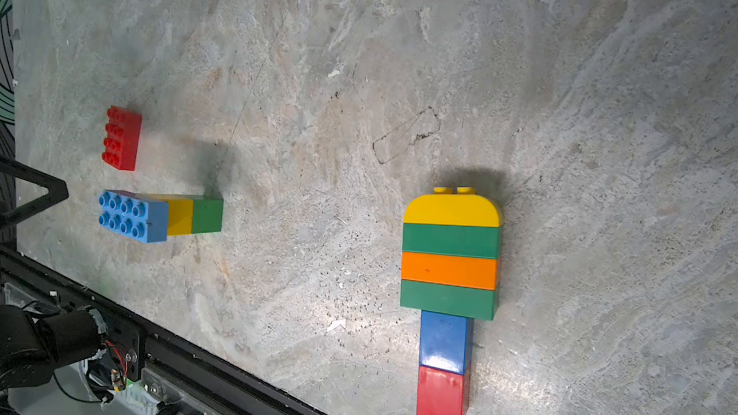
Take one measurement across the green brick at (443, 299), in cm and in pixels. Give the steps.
Actual size ≈ 6.3 cm
Edges: (400, 295), (495, 305)
Size in the image = √((495 − 400)² + (305 − 295)²) = 96 px
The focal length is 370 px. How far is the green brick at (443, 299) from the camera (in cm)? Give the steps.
Depth = focal length × actual size ÷ size in the image = 370 × 6.3 ÷ 96 = 24.3 cm
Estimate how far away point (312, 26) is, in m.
0.32
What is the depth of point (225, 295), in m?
0.40
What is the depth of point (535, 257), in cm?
25.4
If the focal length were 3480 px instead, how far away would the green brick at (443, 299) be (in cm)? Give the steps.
Depth = focal length × actual size ÷ size in the image = 3480 × 6.3 ÷ 96 = 228.4 cm
